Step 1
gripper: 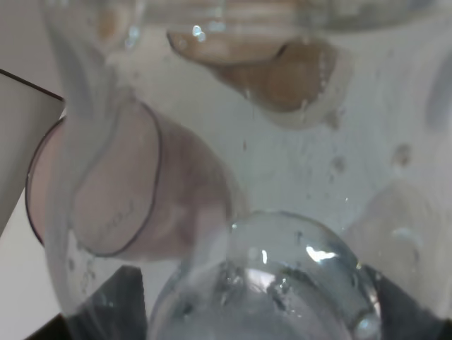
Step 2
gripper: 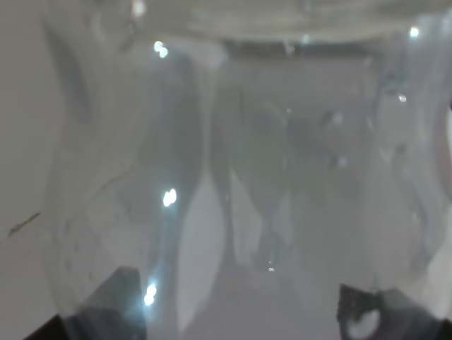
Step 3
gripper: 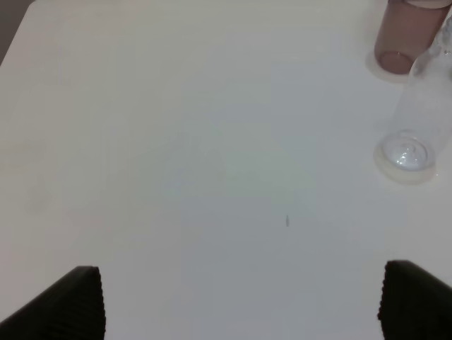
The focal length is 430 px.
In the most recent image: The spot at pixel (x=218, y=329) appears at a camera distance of 339 mm.
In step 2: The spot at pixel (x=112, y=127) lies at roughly 255 mm from the camera.
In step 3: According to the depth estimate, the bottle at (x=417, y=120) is 411 mm from the camera.
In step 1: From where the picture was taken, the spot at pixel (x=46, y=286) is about 286 mm away.
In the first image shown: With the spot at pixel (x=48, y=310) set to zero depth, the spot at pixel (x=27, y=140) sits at 49 mm.
